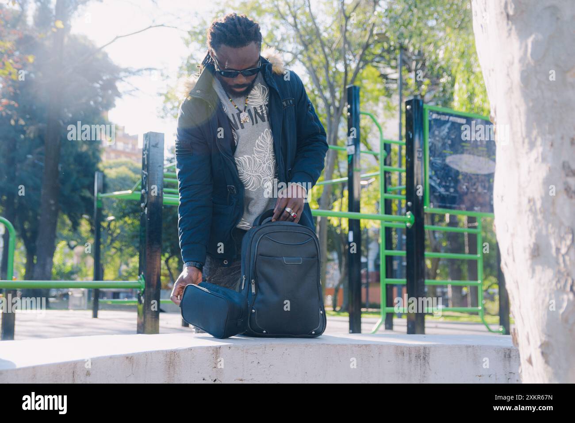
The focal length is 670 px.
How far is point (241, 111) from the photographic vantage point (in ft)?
11.0

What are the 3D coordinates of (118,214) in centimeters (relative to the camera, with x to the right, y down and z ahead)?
(-673, 13, 2688)

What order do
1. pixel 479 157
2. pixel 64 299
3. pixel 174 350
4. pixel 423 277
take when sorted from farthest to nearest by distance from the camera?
pixel 64 299 → pixel 479 157 → pixel 423 277 → pixel 174 350

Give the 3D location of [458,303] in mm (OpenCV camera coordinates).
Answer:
(5716, 3077, 22594)

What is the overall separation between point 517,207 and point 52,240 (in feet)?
68.4

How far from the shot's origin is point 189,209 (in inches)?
128

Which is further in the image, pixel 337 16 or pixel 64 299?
pixel 64 299

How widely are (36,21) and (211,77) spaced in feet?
69.8

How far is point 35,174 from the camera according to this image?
2466 cm

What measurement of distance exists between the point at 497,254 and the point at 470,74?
839 centimetres

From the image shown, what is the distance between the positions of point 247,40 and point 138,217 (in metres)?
23.8

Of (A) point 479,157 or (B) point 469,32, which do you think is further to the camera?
(B) point 469,32

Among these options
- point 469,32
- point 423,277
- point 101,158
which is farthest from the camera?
point 101,158

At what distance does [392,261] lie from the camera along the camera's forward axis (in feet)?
29.9

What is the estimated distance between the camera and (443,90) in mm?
22500

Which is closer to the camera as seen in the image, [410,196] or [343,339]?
[343,339]

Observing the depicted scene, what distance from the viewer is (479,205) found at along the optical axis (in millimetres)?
8344

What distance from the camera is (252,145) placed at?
3.34 m

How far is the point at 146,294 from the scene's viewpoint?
4902 millimetres

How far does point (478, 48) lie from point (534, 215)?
1.87ft

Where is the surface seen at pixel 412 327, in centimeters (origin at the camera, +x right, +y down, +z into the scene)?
(121, 112, 651)

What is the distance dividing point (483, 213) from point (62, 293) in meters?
39.1

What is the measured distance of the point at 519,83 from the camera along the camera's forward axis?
175cm
